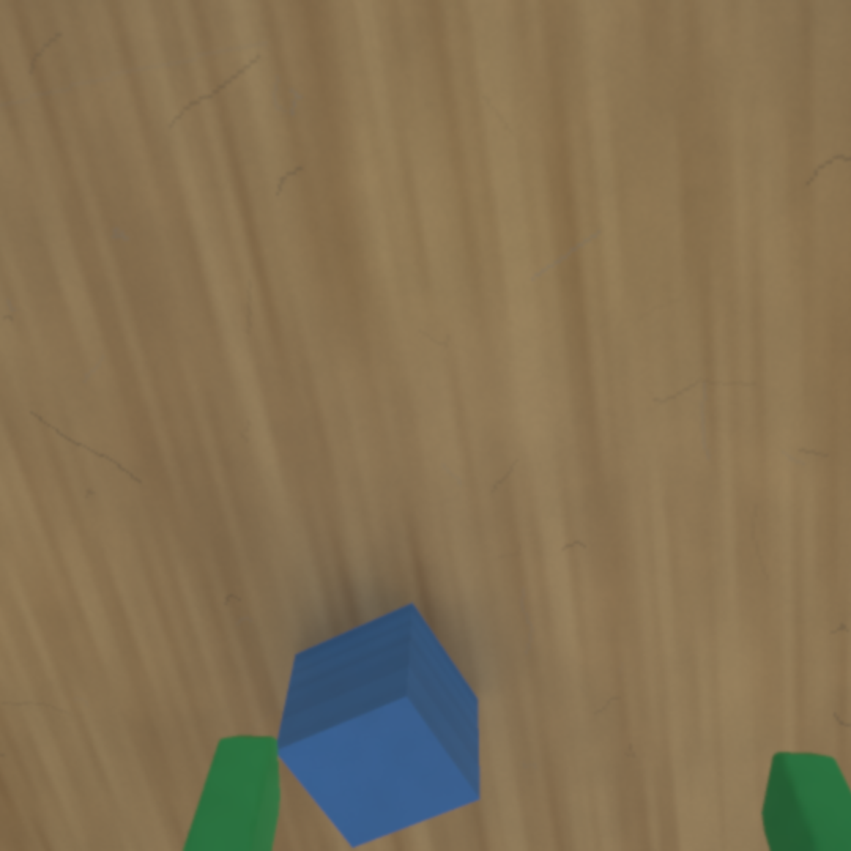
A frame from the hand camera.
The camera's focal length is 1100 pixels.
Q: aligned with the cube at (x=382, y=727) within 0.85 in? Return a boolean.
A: false
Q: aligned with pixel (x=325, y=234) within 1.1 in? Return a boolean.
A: false
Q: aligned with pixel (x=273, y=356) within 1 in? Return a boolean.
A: false
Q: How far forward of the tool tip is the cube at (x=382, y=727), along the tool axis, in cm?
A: 4.3
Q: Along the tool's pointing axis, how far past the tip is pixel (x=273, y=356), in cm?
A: 6.7
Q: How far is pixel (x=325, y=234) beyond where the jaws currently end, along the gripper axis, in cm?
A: 6.6
